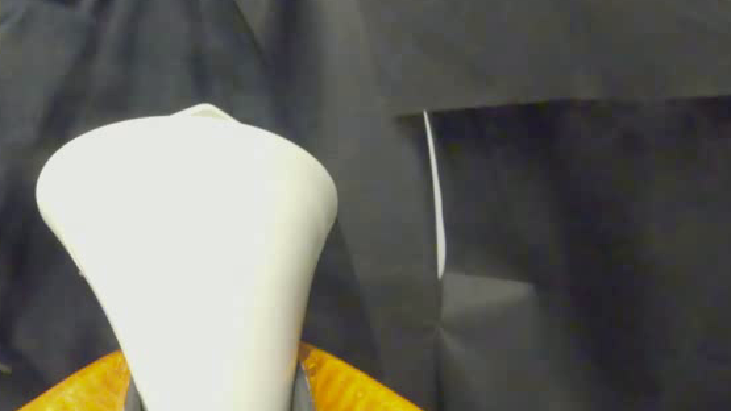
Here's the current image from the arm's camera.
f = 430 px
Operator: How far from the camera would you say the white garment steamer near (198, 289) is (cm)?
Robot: Looks like 9.5cm.
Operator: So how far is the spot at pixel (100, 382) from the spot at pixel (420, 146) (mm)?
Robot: Approximately 717mm.
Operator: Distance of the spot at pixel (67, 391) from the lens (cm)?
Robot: 8.3cm.
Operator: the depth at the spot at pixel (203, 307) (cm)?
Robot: 9.5cm from the camera.
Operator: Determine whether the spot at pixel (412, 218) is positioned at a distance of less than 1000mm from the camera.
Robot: yes
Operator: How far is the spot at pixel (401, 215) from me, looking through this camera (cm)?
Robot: 77.3cm or so.
